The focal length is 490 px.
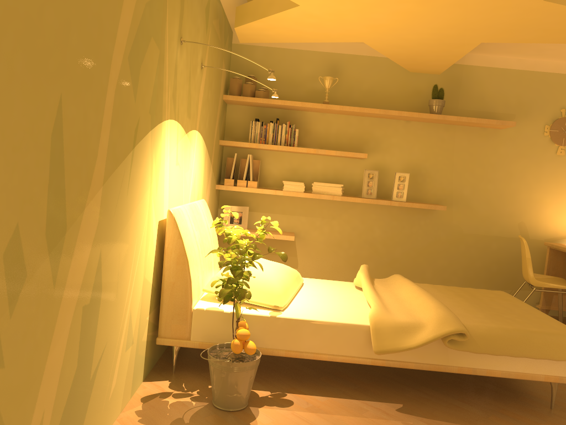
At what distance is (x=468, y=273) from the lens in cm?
475

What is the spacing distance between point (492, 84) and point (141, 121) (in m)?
3.68

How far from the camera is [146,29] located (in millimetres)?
2057

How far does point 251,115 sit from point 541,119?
274 cm

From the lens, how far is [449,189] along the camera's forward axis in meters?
4.69

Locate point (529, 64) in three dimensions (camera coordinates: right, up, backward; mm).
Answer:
(2304, 1384, -4587)

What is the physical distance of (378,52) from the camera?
460 cm

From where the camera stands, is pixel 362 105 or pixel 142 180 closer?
pixel 142 180

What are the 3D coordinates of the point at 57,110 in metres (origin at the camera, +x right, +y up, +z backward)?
(-0.62, 0.28, -1.35)

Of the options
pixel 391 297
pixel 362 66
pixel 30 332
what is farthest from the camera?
pixel 362 66

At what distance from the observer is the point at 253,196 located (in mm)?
4719

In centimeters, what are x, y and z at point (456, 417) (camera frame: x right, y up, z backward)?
(87, -102, -245)

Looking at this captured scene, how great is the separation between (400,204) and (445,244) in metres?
0.72

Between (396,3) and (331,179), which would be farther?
(331,179)

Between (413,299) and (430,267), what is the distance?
1909 mm

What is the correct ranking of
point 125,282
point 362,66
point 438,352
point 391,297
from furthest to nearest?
point 362,66, point 391,297, point 438,352, point 125,282

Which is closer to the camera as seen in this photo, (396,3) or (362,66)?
(396,3)

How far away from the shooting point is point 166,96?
247 cm

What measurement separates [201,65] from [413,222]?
100 inches

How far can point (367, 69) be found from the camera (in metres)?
4.61

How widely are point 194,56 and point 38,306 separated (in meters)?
2.08

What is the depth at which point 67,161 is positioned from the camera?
4.72 feet

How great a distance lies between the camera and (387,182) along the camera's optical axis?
469 cm
